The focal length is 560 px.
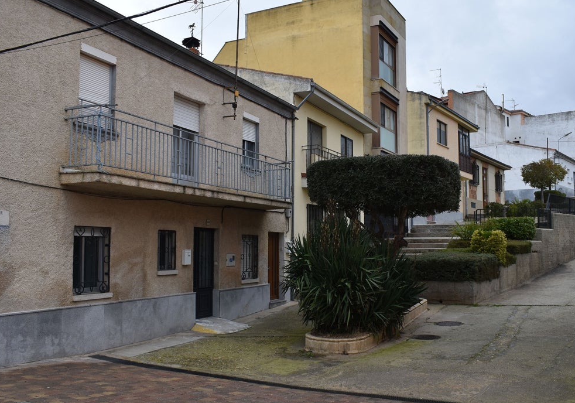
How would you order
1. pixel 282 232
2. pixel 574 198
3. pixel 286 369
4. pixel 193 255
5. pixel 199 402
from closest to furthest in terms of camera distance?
pixel 199 402, pixel 286 369, pixel 193 255, pixel 282 232, pixel 574 198

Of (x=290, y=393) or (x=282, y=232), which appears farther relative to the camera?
(x=282, y=232)

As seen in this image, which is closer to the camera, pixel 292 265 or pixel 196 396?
pixel 196 396

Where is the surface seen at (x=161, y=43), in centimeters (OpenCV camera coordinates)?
(-261, -329, 1182)

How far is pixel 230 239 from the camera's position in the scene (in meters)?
14.2

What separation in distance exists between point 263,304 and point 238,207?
9.68 ft

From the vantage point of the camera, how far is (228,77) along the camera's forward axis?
45.8 ft

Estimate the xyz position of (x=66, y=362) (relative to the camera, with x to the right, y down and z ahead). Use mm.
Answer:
(-3496, 2543, 8963)

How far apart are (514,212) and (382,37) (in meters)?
8.92

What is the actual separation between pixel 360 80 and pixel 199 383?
16.5 m

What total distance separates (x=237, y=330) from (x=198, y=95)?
5.40 metres

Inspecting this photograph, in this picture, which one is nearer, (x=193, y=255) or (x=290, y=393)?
(x=290, y=393)

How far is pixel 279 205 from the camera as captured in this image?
1488cm

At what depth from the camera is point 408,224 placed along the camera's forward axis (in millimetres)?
23847

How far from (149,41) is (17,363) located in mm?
6572

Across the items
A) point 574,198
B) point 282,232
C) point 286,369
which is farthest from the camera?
point 574,198

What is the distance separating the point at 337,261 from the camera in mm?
9875

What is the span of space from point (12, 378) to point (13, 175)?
3030mm

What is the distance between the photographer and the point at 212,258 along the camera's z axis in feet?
45.4

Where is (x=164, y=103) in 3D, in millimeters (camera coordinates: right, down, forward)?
(-2608, -2073, 12075)

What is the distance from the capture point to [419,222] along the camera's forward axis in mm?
26578

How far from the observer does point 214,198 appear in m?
12.1

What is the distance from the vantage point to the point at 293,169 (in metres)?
16.4
